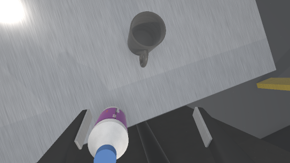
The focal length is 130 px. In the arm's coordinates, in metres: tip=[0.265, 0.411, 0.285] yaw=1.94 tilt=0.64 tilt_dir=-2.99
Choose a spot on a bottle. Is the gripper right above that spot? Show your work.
Bottle: at (108, 138)
Where the gripper would land if lowered straight down: (127, 87)
Offset right in the image ≈ -0.038 m
Offset up in the image ≈ -0.066 m
Image right, in the arm's axes = (cos(yaw), sin(yaw)) = (cos(1.94), sin(1.94)) = (-0.361, 0.933)
Image up, in the arm's axes = (-sin(yaw), cos(yaw)) = (-0.933, -0.361)
Move = offset right × image right + offset up × image up = -0.038 × (-0.361, 0.933) + (-0.066) × (-0.933, -0.361) = (0.075, -0.012) m
Target = tip + move = (0.265, 0.411) + (0.075, -0.012) = (0.340, 0.399) m
Length of the move = √(0.075² + (-0.012)²) = 0.076 m
Lined up (within 0.02 m)? 0.076 ≥ 0.02, so no
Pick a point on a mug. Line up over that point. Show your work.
Mug: at (145, 35)
Where the gripper would land if lowered straight down: (127, 87)
Offset right in the image ≈ 0.052 m
Offset up in the image ≈ 0.144 m
Image right, in the arm's axes = (cos(yaw), sin(yaw)) = (cos(1.94), sin(1.94)) = (-0.361, 0.933)
Image up, in the arm's axes = (-sin(yaw), cos(yaw)) = (-0.933, -0.361)
Move = offset right × image right + offset up × image up = 0.052 × (-0.361, 0.933) + 0.144 × (-0.933, -0.361) = (-0.153, -0.003) m
Target = tip + move = (0.265, 0.411) + (-0.153, -0.003) = (0.112, 0.408) m
Length of the move = √((-0.153)² + (-0.003)²) = 0.153 m
Lined up to begin with (within 0.02 m)? 0.153 ≥ 0.02, so no
